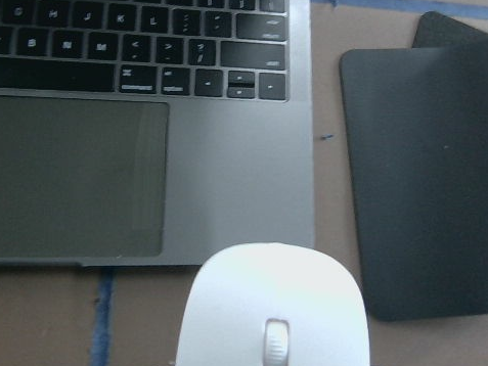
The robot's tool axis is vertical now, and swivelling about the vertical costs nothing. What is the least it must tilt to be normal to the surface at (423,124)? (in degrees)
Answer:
6
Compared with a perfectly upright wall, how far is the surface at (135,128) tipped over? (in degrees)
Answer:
89
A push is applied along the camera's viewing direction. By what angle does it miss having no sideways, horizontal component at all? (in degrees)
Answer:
12
